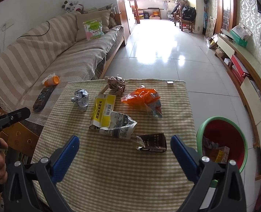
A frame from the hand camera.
> Estimate how far from the lens the point at (x=195, y=73) is. In cm, please. Tell me briefly.
The depth of the point at (x=195, y=73) is 109.1 centimeters.
> What's the straight distance from the dark brown flattened box seen at (x=153, y=143) over to the crumpled grey paper ball seen at (x=80, y=99) in cm? Answer in a sentence.
In the real scene, the dark brown flattened box seen at (x=153, y=143) and the crumpled grey paper ball seen at (x=80, y=99) are separated by 27.2 centimeters, point to point.
> Estimate the real-world distance between the brown paper wad seen at (x=117, y=83) and the flattened yellow carton seen at (x=104, y=110). In cm, please. Answer in a sentence.
The actual distance between the brown paper wad seen at (x=117, y=83) and the flattened yellow carton seen at (x=104, y=110) is close to 10.4 centimeters.
> quick check: the desk seen at (x=118, y=181) or the flattened yellow carton seen at (x=104, y=110) closer to cam? Answer in a sentence.
Of the desk seen at (x=118, y=181) and the flattened yellow carton seen at (x=104, y=110), nearest the camera position is the desk.
> how far away is the brown paper wad seen at (x=117, y=83) from the camera in this shot
In cm, please. Answer in a sentence.
In this image, the depth of the brown paper wad seen at (x=117, y=83) is roughly 37.1 centimeters.
